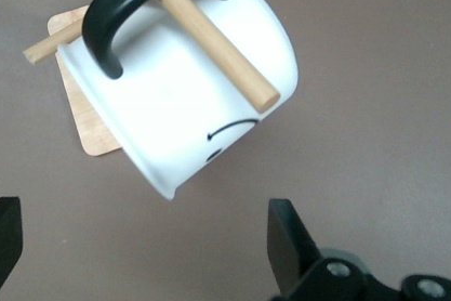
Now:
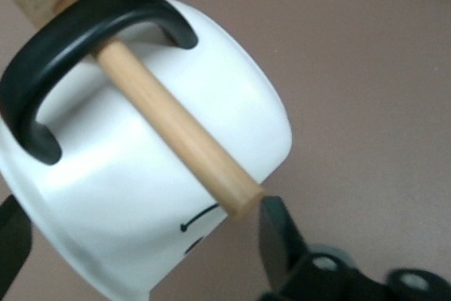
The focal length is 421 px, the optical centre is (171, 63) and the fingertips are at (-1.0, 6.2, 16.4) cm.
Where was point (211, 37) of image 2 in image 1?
out of view
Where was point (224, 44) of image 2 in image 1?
out of view
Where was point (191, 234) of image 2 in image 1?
[214, 144]
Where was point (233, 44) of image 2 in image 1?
out of view
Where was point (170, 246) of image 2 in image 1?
[197, 151]
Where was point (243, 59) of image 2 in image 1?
[267, 10]
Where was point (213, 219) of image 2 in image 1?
[233, 134]
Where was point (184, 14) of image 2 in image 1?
out of view
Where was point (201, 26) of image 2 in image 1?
out of view
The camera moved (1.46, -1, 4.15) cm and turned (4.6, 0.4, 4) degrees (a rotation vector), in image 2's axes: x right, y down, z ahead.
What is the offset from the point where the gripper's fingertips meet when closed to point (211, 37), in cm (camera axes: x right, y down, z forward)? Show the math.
In image 1: out of view, so can't triangulate
Depth: about 14.7 cm
Right of the camera = (x - centre x) * depth / focal length = (211 - 171) * 14.7 / 421 = 1.4 cm
Down from the camera = (y - centre y) * depth / focal length = (37 - 63) * 14.7 / 421 = -0.9 cm
From the fingertips = (right, down, depth) - fingertips = (1.4, -0.9, 14.7) - (-1.0, 6.2, 16.4) = (2.4, -7.1, -1.7) cm
If I closed now, would that point be between the fingertips? no
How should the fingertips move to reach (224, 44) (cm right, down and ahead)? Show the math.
In image 1: out of view, so can't triangulate
Depth: about 14.7 cm
Right of the camera = (x - centre x) * depth / focal length = (224 - 171) * 14.7 / 421 = 1.9 cm
Down from the camera = (y - centre y) * depth / focal length = (44 - 63) * 14.7 / 421 = -0.7 cm
From the fingertips = (right, down, depth) - fingertips = (1.9, -0.7, 14.7) - (-1.0, 6.2, 16.4) = (2.9, -6.9, -1.7) cm
If I closed now, would that point be between the fingertips? no
